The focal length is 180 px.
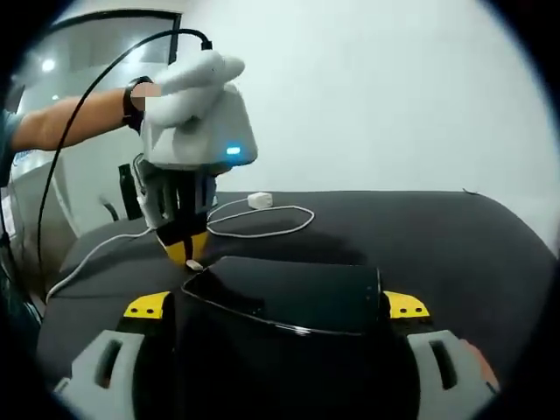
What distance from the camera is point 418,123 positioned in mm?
316

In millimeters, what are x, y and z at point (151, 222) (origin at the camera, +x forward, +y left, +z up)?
(134, 111, -11)

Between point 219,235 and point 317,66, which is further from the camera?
point 317,66

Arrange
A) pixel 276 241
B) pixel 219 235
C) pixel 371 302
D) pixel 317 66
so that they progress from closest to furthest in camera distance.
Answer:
pixel 371 302 < pixel 276 241 < pixel 219 235 < pixel 317 66

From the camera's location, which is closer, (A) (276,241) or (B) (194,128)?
(B) (194,128)

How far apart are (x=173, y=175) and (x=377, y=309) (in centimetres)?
17.9

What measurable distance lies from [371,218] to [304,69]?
47.5 centimetres

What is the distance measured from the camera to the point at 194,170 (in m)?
0.092

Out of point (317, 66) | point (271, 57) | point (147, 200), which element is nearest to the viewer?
point (147, 200)

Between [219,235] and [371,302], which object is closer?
[371,302]

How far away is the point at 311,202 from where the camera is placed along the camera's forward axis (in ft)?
1.374

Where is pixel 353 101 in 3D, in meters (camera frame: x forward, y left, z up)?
(0.398, -0.196, 0.283)

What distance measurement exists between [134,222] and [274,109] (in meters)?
0.607

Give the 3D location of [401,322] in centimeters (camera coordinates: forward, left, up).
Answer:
(6.2, -5.9, -5.5)

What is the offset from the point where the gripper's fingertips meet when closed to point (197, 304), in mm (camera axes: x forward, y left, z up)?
(2, 80, -24)

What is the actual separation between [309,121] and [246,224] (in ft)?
1.188

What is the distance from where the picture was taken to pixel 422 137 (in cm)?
32.2

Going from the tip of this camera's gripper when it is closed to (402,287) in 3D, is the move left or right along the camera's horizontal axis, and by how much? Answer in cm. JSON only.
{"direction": "right", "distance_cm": 8.4}

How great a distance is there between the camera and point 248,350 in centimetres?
8.4

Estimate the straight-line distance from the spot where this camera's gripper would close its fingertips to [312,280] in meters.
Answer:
0.018

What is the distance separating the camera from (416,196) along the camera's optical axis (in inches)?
12.98

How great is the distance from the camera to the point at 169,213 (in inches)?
5.68

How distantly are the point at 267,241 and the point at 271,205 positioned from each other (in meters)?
0.200

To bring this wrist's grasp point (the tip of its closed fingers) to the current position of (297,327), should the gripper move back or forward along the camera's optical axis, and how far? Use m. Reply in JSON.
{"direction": "back", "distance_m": 0.034}

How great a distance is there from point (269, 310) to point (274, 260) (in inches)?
3.17

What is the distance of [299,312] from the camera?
10.5cm

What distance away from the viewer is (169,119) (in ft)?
0.220
